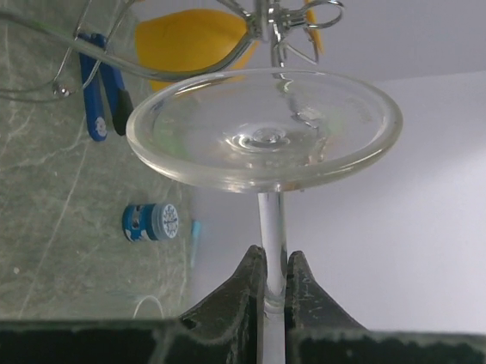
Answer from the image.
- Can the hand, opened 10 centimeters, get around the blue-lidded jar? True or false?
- True.
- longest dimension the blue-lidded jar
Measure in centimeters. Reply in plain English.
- The estimated length of the blue-lidded jar is 8.8 centimeters.
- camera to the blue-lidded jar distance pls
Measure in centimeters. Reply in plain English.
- From where the picture was taken, the blue-lidded jar is about 60.1 centimeters away.
